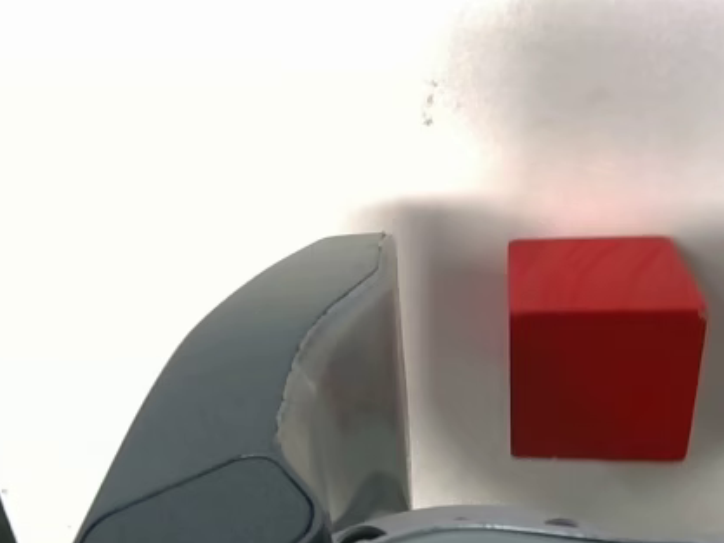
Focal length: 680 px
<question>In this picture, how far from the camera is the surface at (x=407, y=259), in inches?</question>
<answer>7.3 in</answer>
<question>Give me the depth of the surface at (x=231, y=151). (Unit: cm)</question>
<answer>18.2 cm</answer>
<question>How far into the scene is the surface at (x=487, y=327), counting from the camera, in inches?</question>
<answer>7.4 in</answer>
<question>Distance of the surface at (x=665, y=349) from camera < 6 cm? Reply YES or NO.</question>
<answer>NO</answer>
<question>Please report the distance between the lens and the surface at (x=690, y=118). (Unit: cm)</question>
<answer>15.5 cm</answer>
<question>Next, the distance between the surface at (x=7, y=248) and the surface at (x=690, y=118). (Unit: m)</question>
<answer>0.194 m</answer>
